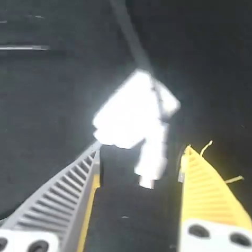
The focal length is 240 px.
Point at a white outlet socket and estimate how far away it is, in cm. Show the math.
Pixel: (133, 116)
Edge pixels: (125, 148), (174, 97)
Apparent size = √((174 - 125)² + (148 - 97)²) = 71 px
Actual size ≈ 5.0 cm
Distance from the camera = focal length × actual size / apparent size = 240 × 5.0 / 71 = 16.9 cm
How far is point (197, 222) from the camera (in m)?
0.08
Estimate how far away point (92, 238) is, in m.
0.19
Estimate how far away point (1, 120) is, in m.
0.17
